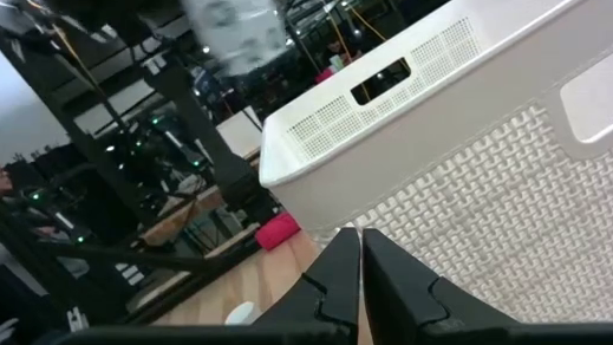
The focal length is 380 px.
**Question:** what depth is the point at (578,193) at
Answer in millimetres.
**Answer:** About 165 mm from the camera.

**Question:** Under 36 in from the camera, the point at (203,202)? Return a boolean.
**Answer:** false

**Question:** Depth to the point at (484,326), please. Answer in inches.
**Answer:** Looks like 2.1 in.

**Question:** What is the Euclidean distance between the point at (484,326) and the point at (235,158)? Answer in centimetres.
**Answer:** My estimate is 70.4 cm.

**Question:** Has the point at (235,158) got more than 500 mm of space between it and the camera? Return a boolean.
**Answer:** true

